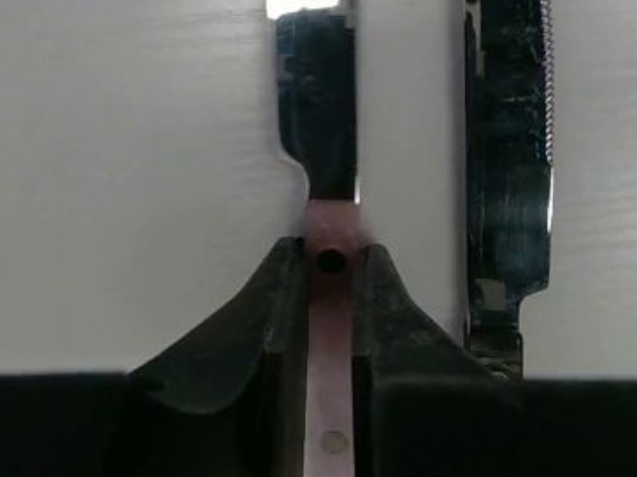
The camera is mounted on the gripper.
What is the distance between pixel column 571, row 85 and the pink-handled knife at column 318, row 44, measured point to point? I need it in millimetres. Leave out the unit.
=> 51
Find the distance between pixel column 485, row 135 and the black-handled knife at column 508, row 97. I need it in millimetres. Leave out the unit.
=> 9
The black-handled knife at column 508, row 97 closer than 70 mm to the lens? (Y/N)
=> N
